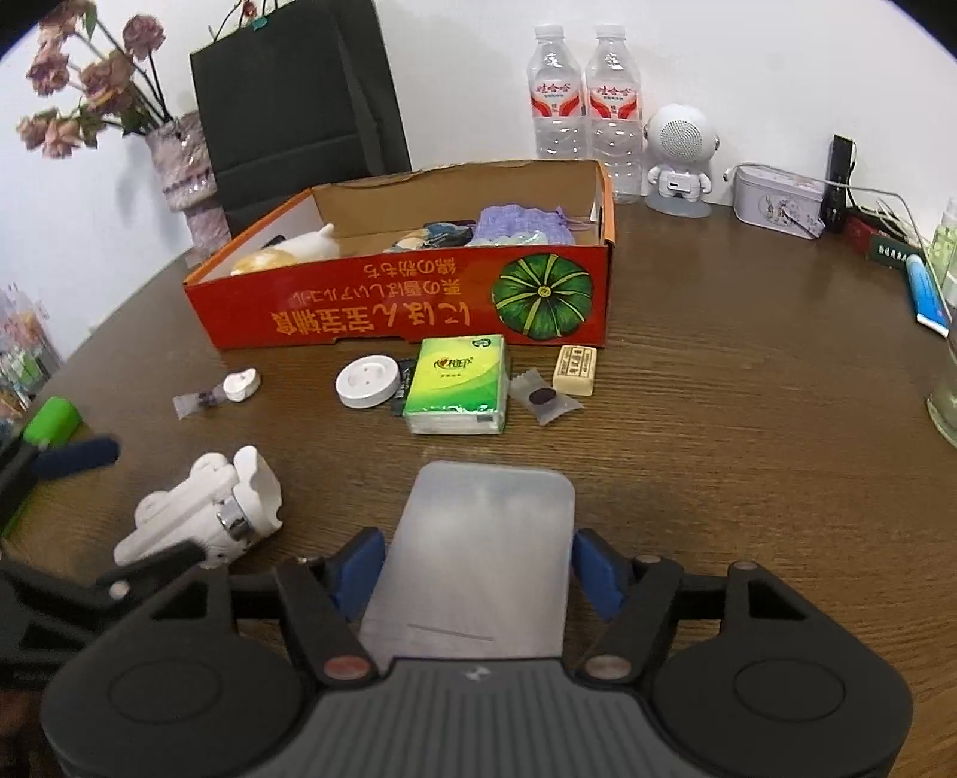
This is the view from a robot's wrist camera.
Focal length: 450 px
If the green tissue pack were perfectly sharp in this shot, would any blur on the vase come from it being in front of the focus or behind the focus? behind the focus
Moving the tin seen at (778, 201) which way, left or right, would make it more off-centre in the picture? right
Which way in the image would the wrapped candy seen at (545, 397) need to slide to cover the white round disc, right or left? left
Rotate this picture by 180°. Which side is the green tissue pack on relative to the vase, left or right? left
